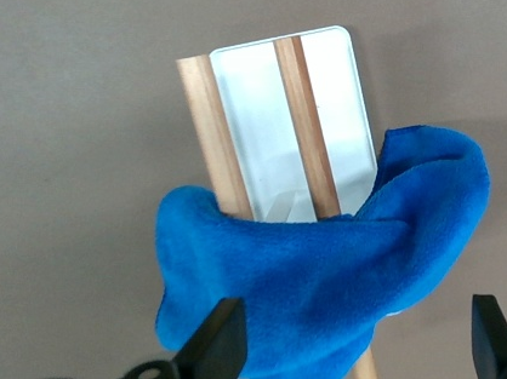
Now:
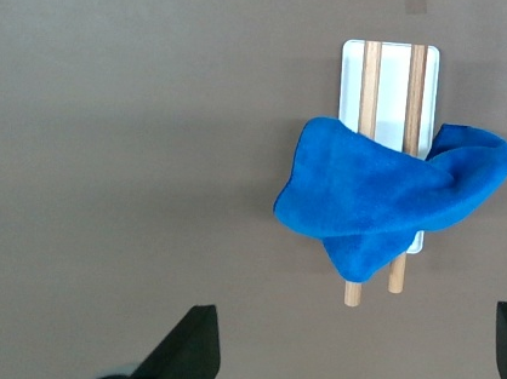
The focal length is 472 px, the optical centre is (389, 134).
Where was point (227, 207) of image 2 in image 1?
[130, 319]
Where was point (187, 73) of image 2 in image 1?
[7, 159]
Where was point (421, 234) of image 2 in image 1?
hidden
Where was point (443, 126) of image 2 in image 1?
[387, 134]
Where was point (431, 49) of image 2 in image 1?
[330, 32]
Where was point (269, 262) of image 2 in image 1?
hidden
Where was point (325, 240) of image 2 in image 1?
hidden
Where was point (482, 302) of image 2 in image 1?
hidden
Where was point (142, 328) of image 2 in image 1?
out of view
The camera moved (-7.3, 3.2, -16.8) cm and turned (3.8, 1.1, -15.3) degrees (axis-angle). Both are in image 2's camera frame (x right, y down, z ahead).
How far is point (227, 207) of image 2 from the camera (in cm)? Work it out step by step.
Match in image 1: (130, 319)
Lens distortion: small
With the camera's turn undone = (130, 319) rotated by (-3.8, -1.1, 15.3) degrees = (66, 278)
Disparity in x = 66 − 227 = -161 px
Pixels from centre = 66 − 389 = -323 px
Depth = (focal length × move right − pixels from centre × move ahead) / disparity = (472 × (-7.3) − (-323) × (-16.8)) / (-161) = (-3445.6 − 5426.4) / (-161) = -8872 / (-161) = 55.1 cm
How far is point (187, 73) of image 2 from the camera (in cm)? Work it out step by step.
Match in image 1: (7, 159)
Lens distortion: too large to triangulate
Depth by eye ≈ 51.9 cm
